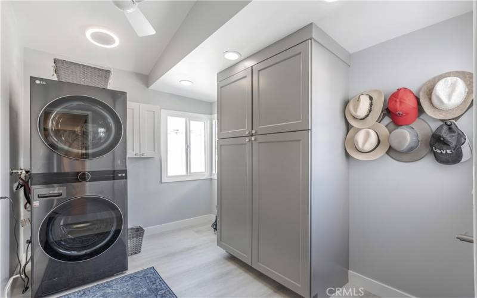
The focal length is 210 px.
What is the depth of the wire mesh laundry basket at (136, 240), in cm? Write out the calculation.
Edges: (136, 226), (136, 254)
True size ≈ 34.4 cm
Apparent size = 254 - 226 = 28 px
Distance = focal length × true size / apparent size = 210 × 34.4 / 28 = 258.0 cm
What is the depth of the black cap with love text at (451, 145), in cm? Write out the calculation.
Edges: (450, 120), (450, 164)
True size ≈ 30.6 cm
Apparent size = 164 - 120 = 44 px
Distance = focal length × true size / apparent size = 210 × 30.6 / 44 = 146.0 cm
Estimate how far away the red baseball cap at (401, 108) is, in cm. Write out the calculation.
Edges: (403, 87), (403, 125)
True size ≈ 29.7 cm
Apparent size = 125 - 87 = 38 px
Distance = focal length × true size / apparent size = 210 × 29.7 / 38 = 164.1 cm
